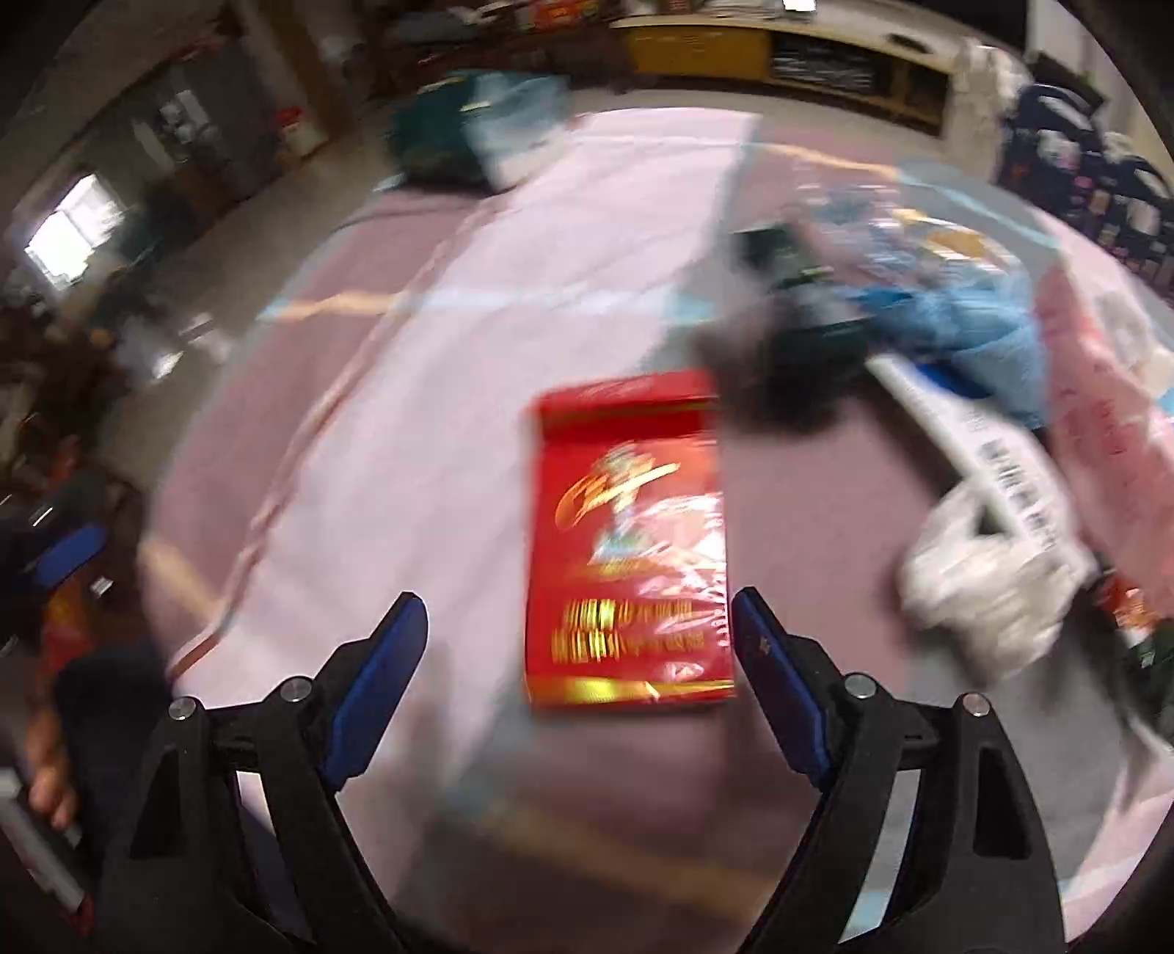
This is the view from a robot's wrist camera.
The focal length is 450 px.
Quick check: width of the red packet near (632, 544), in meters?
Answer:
Looks like 0.055 meters.
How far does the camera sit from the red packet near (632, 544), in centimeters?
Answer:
12.2 centimeters.
